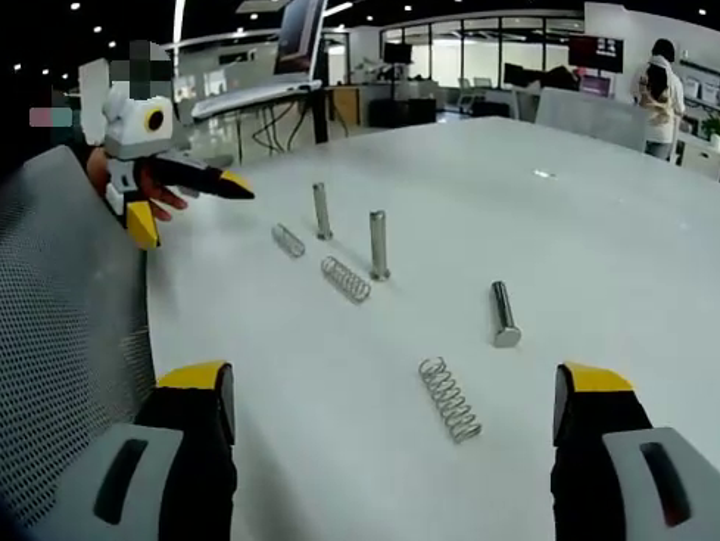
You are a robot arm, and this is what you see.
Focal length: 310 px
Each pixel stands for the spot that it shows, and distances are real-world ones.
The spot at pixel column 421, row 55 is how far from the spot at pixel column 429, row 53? roughly 156 mm
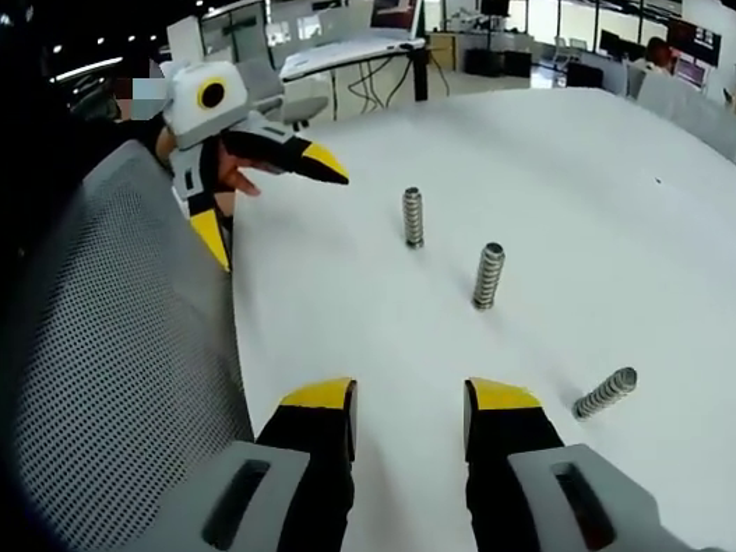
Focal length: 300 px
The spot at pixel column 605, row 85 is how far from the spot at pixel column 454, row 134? roughly 5049 mm
